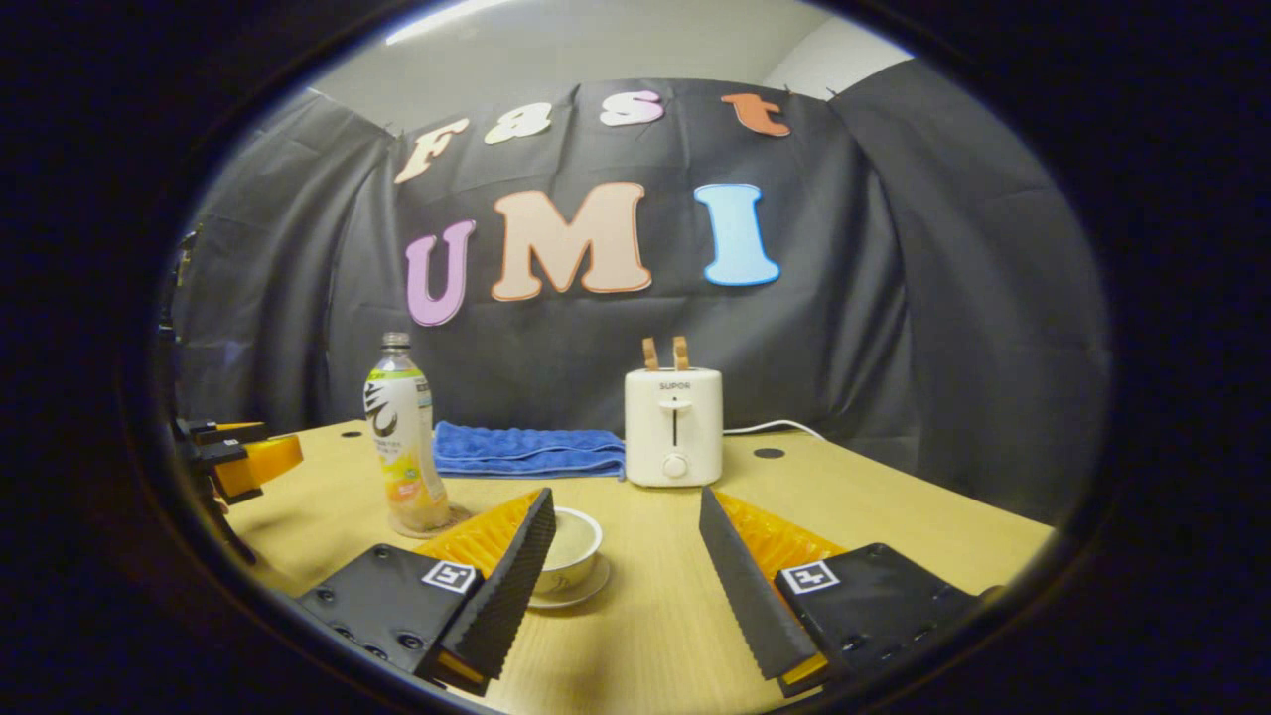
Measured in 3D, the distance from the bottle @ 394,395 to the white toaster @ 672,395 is 32.8 centimetres.
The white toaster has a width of 13.4 centimetres.
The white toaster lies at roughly 41.5 centimetres from the camera.
